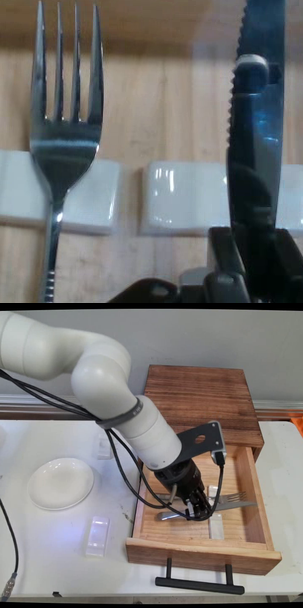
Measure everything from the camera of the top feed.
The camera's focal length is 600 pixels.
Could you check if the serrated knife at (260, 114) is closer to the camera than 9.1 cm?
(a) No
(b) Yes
a
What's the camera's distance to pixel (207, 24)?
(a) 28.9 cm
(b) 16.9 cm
a
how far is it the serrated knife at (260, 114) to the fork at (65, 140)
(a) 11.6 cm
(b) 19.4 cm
a
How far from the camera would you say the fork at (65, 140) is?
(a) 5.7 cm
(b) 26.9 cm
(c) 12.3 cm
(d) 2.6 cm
b
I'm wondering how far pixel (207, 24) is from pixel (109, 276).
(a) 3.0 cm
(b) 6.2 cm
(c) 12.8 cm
c
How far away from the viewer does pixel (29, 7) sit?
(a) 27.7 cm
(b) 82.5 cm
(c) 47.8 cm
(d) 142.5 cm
a
